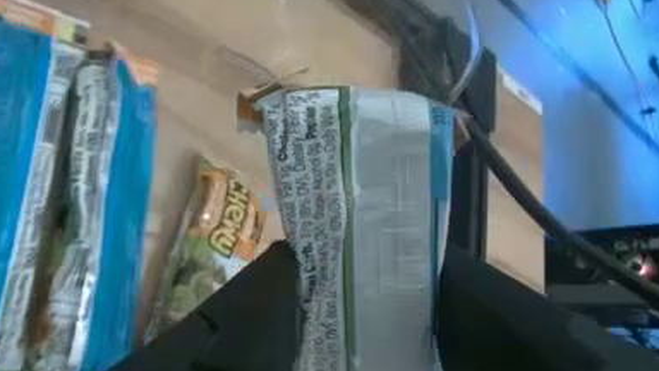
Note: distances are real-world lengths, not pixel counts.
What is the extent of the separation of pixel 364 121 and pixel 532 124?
43.8cm

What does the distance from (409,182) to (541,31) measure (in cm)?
286.4

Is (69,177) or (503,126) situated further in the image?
(503,126)

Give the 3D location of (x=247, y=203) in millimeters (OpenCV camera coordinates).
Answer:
(-36, 8, 248)

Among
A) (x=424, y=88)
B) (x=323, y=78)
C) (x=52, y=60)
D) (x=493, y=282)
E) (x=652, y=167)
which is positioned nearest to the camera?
(x=493, y=282)

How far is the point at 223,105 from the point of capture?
260 mm

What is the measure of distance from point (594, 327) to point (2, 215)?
0.552 feet

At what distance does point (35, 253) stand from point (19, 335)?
2.5 centimetres

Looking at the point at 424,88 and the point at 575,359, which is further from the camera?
the point at 424,88

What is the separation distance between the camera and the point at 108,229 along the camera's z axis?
0.194 metres

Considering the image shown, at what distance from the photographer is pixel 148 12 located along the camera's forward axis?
23.9 centimetres

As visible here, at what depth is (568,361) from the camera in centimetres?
6.3

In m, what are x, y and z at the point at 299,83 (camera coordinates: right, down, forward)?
(-0.016, -0.055, 0.297)

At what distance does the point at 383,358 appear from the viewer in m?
0.099

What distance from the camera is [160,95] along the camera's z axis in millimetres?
238

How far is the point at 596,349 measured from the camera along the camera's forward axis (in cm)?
6.6

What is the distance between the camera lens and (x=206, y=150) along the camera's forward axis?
0.250 meters

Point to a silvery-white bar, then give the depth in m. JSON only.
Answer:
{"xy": [359, 225], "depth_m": 0.095}
